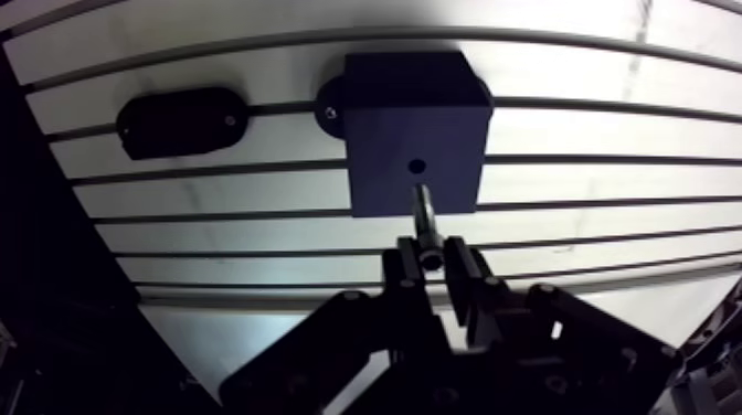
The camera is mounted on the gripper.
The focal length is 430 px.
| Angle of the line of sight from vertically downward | 43 degrees |
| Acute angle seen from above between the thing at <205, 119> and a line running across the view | 0 degrees |
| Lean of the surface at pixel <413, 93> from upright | 1 degree |
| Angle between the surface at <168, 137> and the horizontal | 13 degrees |
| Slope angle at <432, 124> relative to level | 1 degree |
